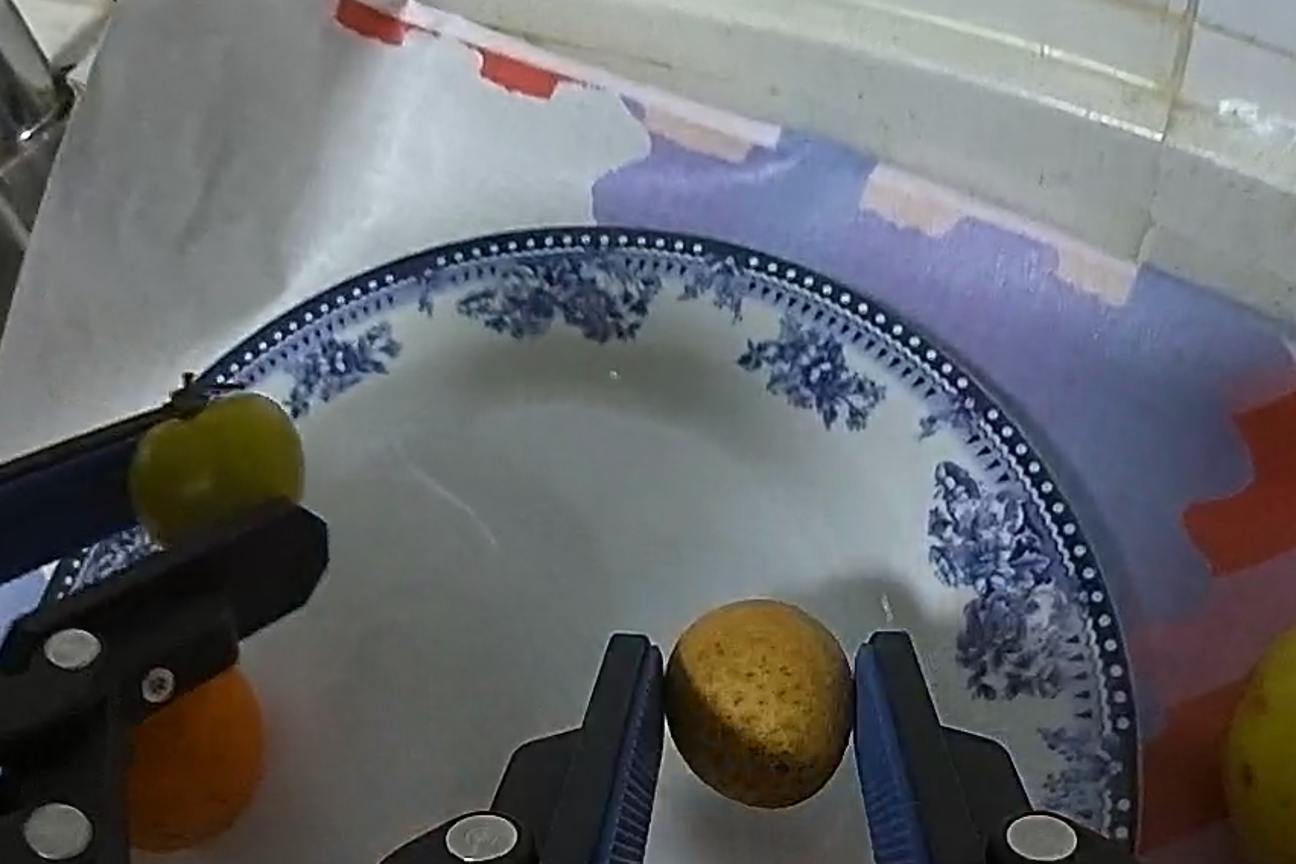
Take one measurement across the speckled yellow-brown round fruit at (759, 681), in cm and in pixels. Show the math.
True size ≈ 2.7 cm
Edge pixels: (759, 598), (759, 808)
Size in pixels = 808 - 598 = 210 px
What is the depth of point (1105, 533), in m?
0.161
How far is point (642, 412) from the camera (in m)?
0.185
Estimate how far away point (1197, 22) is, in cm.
15.4
